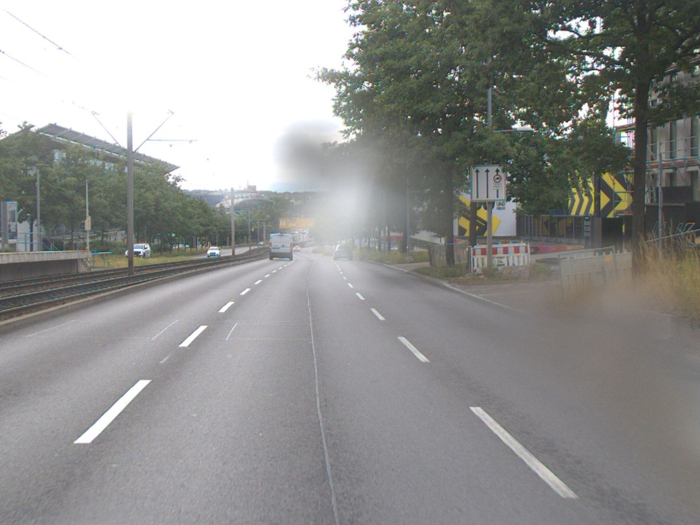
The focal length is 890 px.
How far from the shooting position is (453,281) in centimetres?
3188

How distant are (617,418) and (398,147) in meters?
26.2

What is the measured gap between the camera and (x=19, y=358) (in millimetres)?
10967

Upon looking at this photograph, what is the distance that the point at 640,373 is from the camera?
10648 mm

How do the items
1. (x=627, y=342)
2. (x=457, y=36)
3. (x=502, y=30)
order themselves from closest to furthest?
1. (x=627, y=342)
2. (x=502, y=30)
3. (x=457, y=36)

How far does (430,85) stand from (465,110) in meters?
2.79

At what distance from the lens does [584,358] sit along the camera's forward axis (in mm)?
11911

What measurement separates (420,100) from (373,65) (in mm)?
2807

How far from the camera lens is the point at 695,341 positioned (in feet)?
40.8

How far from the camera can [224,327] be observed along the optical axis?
49.3 feet

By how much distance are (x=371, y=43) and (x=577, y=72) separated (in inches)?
868

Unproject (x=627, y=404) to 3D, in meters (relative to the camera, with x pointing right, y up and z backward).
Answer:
(2.64, -1.28, -8.69)

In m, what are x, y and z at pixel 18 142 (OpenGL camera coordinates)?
(-25.13, 8.62, -66.32)

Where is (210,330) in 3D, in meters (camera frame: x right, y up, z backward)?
(-2.30, -1.06, -14.59)

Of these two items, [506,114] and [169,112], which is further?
[169,112]

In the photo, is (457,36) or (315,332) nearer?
(315,332)

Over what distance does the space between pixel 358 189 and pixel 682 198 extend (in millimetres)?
41954

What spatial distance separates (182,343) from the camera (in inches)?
502

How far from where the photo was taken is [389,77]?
3779 cm

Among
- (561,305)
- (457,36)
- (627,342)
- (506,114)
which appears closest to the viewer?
(627,342)

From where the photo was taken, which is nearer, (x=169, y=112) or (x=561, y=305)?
(x=561, y=305)

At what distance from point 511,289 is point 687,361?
47.6 feet

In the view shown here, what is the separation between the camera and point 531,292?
24.6 meters
